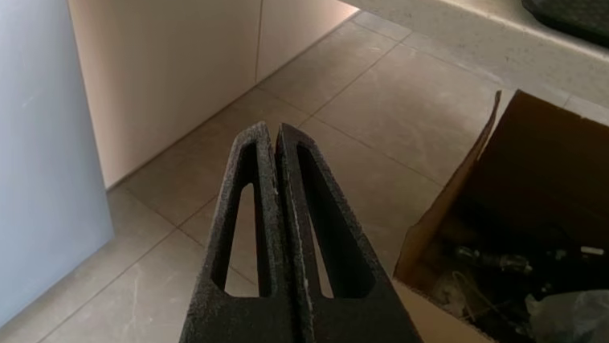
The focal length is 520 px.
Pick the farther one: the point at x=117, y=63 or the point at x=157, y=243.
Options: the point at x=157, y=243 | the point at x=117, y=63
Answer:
the point at x=157, y=243
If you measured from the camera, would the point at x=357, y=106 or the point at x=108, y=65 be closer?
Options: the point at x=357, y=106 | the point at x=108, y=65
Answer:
the point at x=108, y=65
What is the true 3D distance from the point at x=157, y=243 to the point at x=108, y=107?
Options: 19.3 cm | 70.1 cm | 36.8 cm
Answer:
36.8 cm
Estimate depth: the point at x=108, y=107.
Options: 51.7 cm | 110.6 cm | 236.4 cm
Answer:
110.6 cm
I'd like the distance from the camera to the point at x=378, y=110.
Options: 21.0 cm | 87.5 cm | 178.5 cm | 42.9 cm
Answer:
178.5 cm
